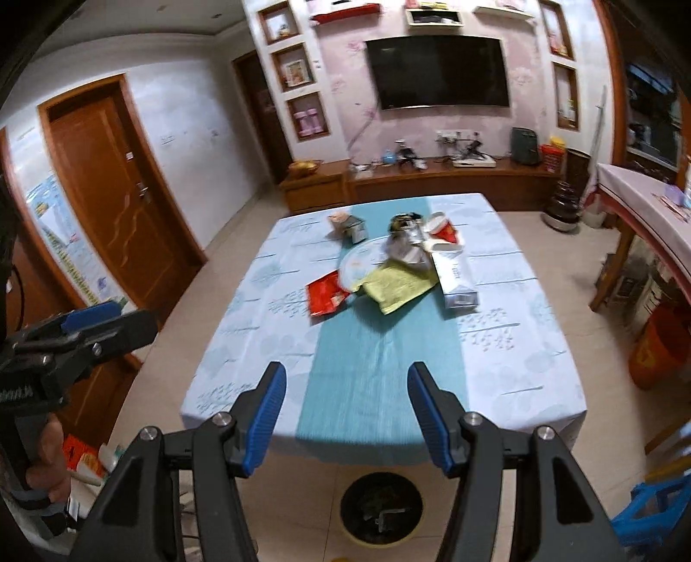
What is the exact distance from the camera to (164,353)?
4.799 ft

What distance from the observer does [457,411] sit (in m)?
0.080

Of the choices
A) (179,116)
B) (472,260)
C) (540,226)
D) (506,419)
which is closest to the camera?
(506,419)

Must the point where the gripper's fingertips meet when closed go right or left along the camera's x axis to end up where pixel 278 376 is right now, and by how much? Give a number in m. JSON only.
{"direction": "left", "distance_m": 0.029}

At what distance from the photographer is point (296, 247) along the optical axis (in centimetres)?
66.5

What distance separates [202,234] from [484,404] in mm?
2666

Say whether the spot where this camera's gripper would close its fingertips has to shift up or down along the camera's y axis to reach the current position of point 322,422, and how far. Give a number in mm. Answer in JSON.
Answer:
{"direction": "down", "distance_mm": 130}

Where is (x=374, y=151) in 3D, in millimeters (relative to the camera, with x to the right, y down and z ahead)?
(228, -1203, 1928)

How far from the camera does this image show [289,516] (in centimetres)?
69.8

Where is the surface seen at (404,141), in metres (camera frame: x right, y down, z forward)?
(0.468, -1.249, 1.818)

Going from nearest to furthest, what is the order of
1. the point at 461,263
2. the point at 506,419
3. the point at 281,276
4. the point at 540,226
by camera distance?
1. the point at 506,419
2. the point at 461,263
3. the point at 281,276
4. the point at 540,226

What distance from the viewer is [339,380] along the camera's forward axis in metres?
0.366

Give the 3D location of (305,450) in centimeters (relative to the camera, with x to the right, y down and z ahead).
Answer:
(-5.9, 22.2, 33.6)

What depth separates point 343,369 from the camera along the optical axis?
378 mm

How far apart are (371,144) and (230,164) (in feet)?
5.698

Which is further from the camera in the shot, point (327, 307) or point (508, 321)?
point (327, 307)

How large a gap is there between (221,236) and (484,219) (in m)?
2.553

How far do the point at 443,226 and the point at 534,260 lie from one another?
1.278 meters

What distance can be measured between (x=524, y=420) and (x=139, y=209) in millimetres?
2535

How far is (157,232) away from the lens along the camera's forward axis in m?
1.824

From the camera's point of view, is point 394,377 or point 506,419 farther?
point 394,377

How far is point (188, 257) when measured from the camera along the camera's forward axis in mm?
2175

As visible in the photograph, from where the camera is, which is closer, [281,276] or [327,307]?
[327,307]

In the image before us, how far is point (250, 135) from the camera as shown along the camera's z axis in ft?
9.485

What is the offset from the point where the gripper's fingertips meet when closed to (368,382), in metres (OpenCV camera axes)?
(0.030, 0.082, 0.224)

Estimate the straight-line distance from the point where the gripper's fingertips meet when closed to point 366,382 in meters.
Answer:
0.242

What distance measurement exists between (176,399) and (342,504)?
1.132 meters
